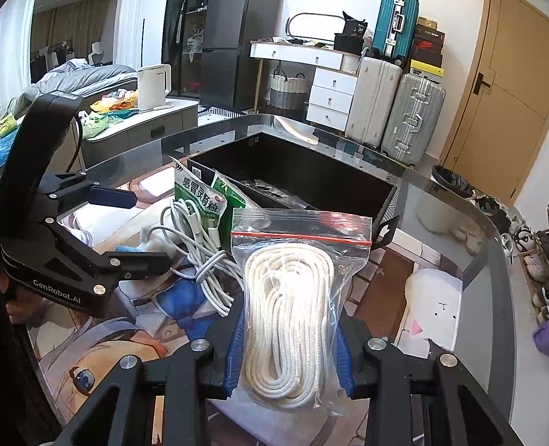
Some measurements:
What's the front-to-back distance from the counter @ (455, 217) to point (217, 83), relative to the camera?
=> 1735 mm
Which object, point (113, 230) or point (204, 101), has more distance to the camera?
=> Point (204, 101)
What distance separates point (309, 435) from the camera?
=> 113 mm
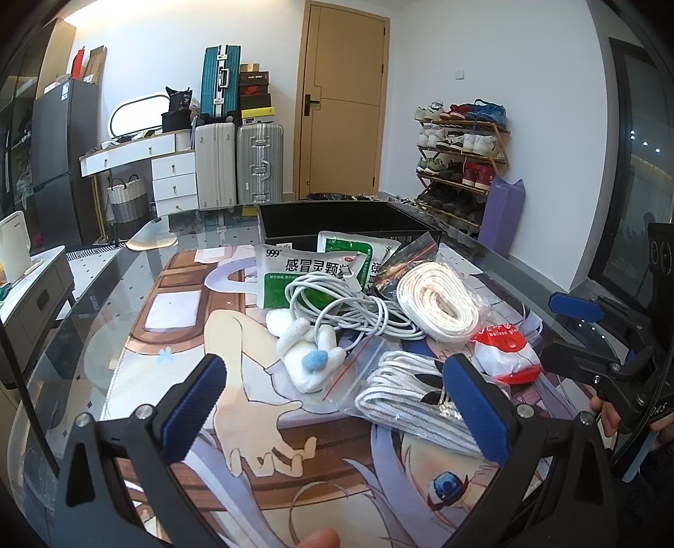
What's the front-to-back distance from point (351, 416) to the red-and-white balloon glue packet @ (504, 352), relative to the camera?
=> 23 mm
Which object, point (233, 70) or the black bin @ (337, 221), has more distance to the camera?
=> Point (233, 70)
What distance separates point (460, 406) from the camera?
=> 89 mm
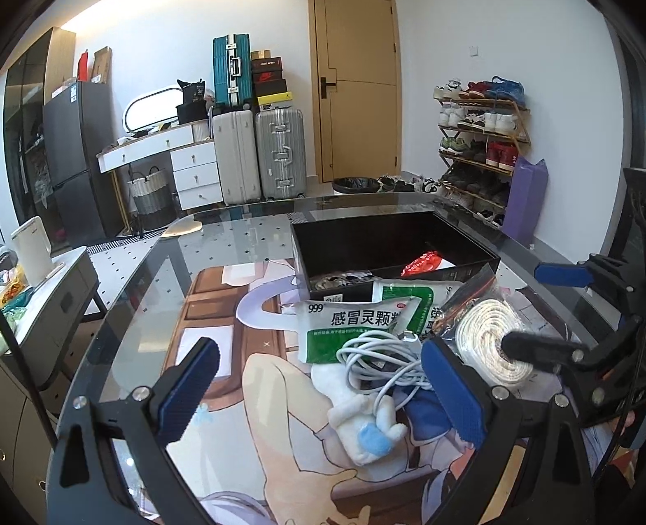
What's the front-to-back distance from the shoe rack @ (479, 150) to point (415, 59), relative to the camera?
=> 413 mm
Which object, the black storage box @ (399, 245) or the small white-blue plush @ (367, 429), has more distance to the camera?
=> The black storage box
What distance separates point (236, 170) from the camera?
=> 1684 mm
